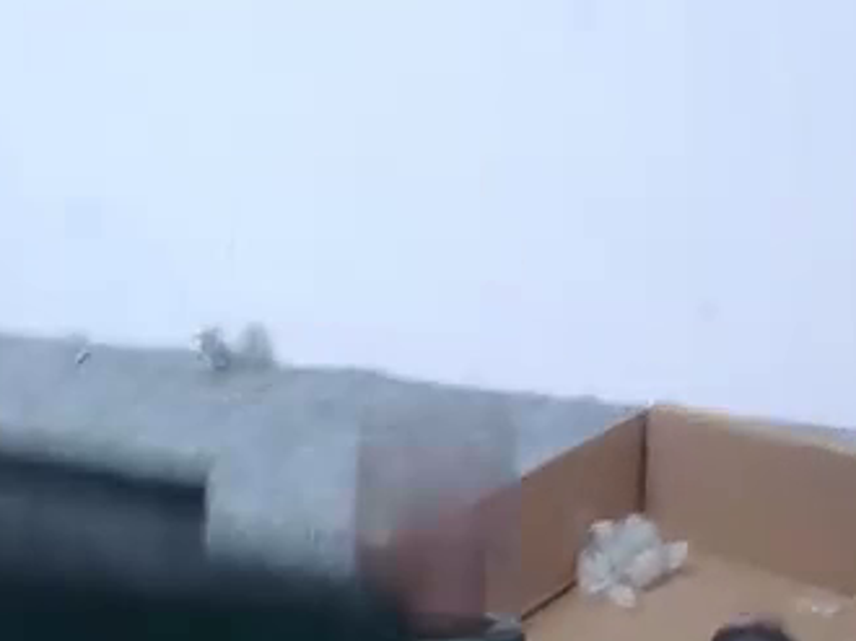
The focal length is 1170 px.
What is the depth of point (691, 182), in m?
0.40
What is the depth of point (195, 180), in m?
0.48
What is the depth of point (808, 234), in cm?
38.9
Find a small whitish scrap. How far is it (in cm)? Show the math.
Location: (626, 556)
Edge pixels: (610, 600), (650, 521)
Span in pixels = sqrt((650 - 610)^2 + (600 - 521)^2) = 89 px
True span: about 2.3 cm
Depth = focal length * true span / span in pixels = 1170 * 2.3 / 89 = 30.2 cm
